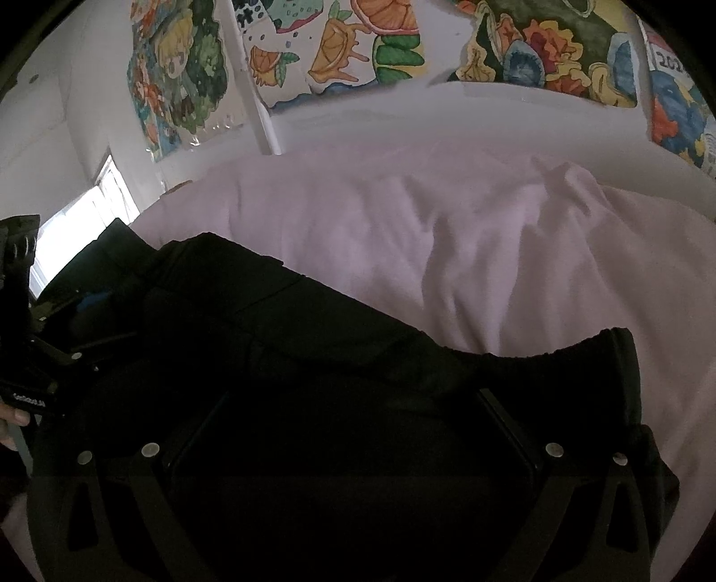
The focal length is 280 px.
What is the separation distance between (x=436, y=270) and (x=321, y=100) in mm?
312

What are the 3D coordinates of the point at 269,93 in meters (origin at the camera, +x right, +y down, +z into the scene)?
(-0.128, -0.326, 0.307)

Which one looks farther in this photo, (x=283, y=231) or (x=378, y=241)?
(x=283, y=231)

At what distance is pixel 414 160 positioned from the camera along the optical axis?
226 millimetres

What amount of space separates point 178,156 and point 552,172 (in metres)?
0.753

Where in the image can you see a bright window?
[90, 210]

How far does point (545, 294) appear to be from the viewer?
0.120 meters

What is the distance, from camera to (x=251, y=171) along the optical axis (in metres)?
0.273

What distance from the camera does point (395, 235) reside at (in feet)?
0.570

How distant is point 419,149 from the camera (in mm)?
240

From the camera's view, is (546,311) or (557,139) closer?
(546,311)

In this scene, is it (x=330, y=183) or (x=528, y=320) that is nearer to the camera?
(x=528, y=320)

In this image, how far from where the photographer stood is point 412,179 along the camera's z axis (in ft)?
0.674

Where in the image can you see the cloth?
(313, 340)

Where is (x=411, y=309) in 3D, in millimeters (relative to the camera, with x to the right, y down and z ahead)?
(31, 1, 145)

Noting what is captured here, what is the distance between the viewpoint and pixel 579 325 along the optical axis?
10.2cm

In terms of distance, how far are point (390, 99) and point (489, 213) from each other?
21.7 centimetres

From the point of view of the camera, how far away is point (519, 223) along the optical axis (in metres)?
0.155

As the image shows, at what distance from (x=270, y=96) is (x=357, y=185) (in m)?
0.276
